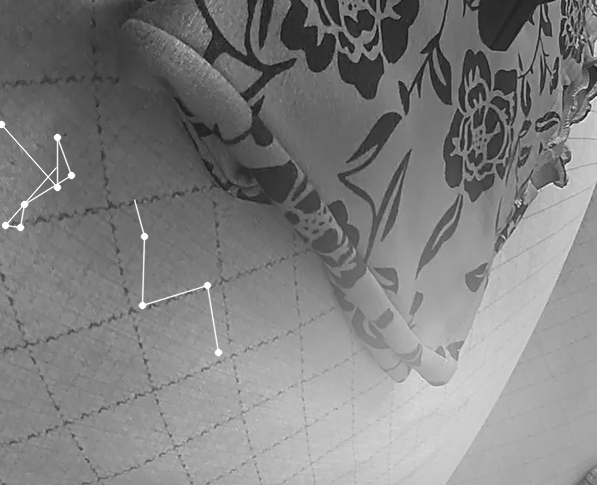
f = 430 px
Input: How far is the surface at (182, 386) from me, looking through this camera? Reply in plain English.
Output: About 0.150 m.
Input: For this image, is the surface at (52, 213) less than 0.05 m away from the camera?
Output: No
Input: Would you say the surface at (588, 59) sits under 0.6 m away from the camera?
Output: Yes
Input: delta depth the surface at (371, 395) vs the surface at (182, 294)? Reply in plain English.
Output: Around 0.104 m, I think.
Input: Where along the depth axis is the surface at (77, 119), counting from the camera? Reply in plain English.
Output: Depth: 0.097 m.
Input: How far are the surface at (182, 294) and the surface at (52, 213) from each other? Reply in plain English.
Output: ~0.051 m
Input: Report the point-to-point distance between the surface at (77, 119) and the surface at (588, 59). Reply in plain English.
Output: Looks like 0.397 m.
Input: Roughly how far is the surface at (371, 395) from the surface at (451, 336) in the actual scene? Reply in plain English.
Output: 0.057 m
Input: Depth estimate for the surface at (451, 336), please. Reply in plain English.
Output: Its depth is about 0.232 m.
